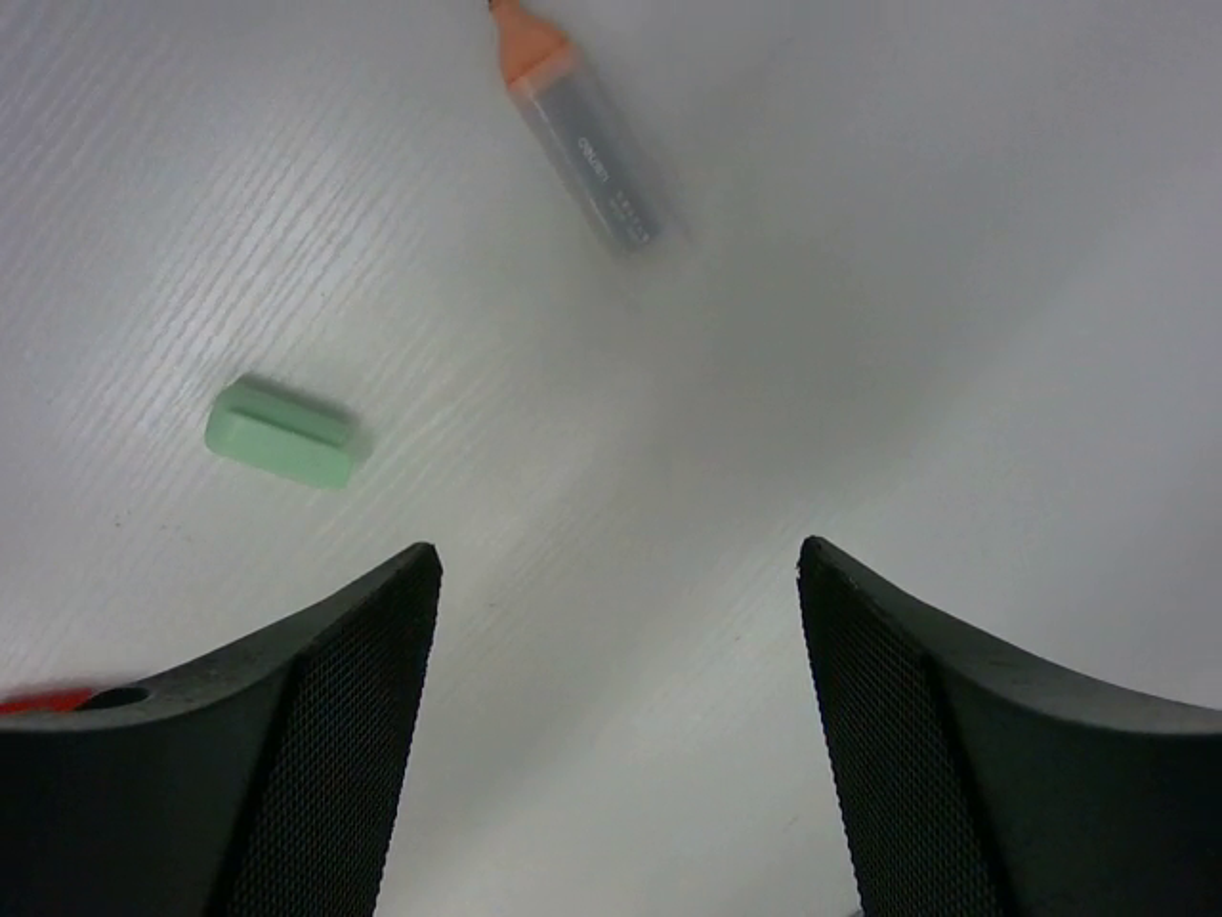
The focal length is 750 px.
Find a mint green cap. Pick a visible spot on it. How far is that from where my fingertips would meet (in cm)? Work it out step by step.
Where the fingertips would meet: pixel (613, 555), depth ≈ 14.9 cm
Mint green cap: pixel (287, 432), depth ≈ 23.3 cm
Forward = object depth - fingertip depth = 23.3 - 14.9 = 8.4 cm
Right of the fingertips ≈ -10.3 cm
Down from the fingertips ≈ -2.8 cm
Total distance = sqrt(forward^2 + right^2 + down^2) = sqrt(8.4^2 + (-10.3)^2 + (-2.8)^2) = 13.6 cm
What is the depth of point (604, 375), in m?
0.261
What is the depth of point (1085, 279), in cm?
28.0
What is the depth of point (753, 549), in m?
0.298
